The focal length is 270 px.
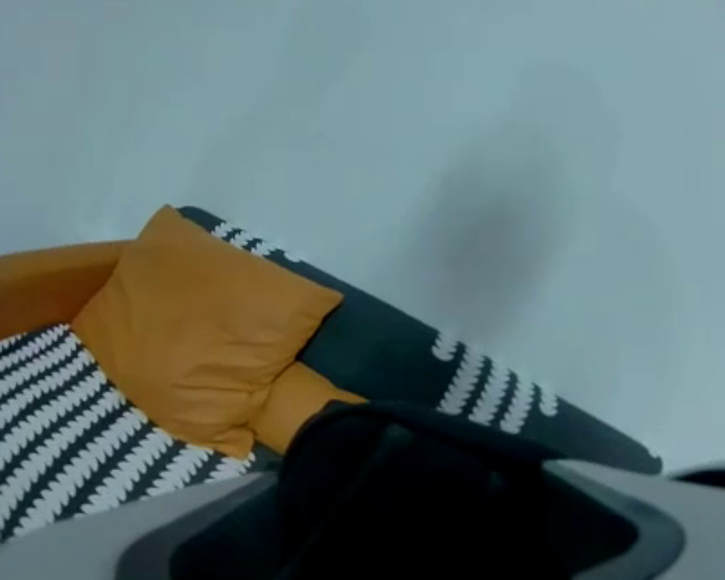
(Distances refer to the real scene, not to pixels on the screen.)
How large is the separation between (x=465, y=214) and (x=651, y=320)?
0.510 m

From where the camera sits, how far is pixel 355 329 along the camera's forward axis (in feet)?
1.886

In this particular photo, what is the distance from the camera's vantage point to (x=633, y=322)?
1.449ft

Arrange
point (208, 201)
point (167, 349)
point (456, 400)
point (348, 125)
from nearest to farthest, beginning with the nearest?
point (167, 349)
point (456, 400)
point (348, 125)
point (208, 201)

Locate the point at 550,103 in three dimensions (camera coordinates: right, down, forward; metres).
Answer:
(0.376, -0.417, 0.458)

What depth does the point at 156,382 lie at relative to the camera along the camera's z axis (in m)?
0.413

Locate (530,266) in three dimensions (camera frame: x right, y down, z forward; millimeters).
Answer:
(349, -60, 512)

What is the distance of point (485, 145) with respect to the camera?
515 millimetres

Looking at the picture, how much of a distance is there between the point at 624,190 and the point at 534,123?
24.2 cm

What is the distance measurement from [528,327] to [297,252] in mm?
567

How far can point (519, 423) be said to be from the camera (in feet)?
1.580

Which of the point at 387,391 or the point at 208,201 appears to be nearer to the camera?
the point at 387,391

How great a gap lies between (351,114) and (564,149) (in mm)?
465

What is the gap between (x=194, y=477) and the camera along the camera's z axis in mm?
332

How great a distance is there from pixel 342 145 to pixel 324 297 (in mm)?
349

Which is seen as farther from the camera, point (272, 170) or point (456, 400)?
point (272, 170)

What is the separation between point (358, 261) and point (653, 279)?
685 mm

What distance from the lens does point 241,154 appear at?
678 mm

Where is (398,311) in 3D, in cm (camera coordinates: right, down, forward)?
(8.0, 4.8, 60.5)

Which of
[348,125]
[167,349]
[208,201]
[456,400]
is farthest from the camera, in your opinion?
[208,201]

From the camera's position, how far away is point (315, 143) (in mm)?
624

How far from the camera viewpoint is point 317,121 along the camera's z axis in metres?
0.616

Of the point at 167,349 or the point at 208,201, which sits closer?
the point at 167,349
